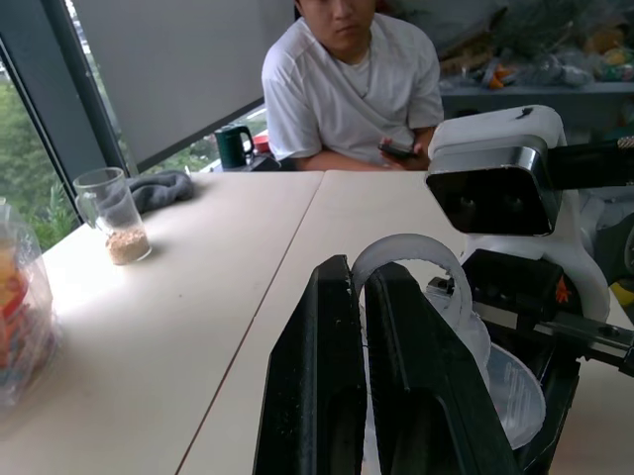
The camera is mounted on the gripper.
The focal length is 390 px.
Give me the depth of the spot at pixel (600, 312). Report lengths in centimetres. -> Its depth is about 15.7 cm.
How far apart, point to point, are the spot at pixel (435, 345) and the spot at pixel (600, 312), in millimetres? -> Estimated: 133 mm.
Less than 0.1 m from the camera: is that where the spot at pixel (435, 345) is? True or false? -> True
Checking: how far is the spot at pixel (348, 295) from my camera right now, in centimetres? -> I'd say 7.8 cm.
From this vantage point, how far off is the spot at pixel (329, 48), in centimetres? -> The camera is 90.8 cm from the spot at pixel (329, 48).
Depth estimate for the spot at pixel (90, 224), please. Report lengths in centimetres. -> 53.7 cm from the camera.
